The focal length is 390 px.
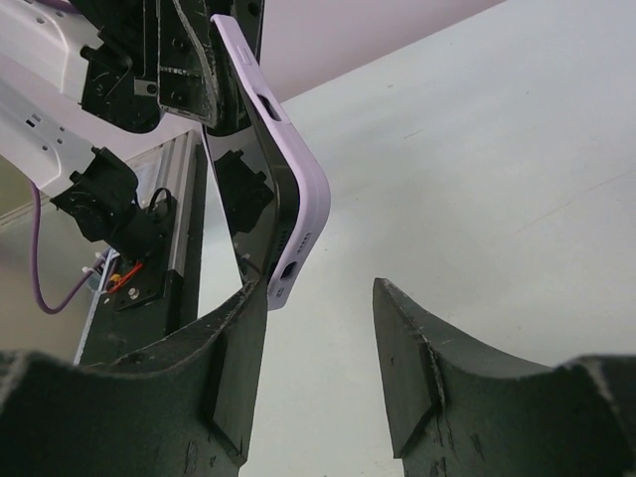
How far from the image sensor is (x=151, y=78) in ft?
0.794

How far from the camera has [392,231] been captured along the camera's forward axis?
1.348 feet

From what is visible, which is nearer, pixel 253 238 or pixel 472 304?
pixel 253 238

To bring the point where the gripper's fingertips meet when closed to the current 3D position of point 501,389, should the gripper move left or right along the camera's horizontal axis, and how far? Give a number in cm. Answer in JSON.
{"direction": "right", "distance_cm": 2.2}

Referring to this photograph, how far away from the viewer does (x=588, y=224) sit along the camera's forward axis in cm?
33.3

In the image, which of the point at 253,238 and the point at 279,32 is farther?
the point at 279,32

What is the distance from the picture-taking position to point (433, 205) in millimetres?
412

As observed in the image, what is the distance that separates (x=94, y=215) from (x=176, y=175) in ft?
0.744

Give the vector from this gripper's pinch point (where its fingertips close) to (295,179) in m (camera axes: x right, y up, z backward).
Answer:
(-0.007, 0.037, 0.023)

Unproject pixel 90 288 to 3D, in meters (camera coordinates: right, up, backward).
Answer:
(-0.326, -0.067, -0.542)

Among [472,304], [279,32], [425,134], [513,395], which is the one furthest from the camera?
[279,32]

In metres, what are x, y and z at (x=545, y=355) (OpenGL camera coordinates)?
(0.163, -0.084, -0.281)

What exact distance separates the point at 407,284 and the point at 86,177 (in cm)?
37.6

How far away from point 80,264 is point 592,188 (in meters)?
0.687

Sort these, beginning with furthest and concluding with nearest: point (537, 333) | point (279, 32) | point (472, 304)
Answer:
point (279, 32)
point (472, 304)
point (537, 333)

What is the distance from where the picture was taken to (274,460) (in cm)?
30.6

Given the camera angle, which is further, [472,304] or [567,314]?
[472,304]

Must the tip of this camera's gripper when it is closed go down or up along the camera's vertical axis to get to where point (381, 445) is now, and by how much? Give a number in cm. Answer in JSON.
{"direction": "down", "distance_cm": 13.4}

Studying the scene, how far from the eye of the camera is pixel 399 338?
97 mm

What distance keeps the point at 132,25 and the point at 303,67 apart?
44.7 centimetres

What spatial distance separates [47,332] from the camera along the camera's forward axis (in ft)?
1.774

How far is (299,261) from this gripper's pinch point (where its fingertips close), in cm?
1.4

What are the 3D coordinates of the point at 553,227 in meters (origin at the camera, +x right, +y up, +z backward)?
(0.206, 0.012, -0.344)

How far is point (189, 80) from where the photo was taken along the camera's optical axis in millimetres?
223

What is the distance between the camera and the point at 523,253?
13.32 inches

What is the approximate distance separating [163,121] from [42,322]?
1.333 feet
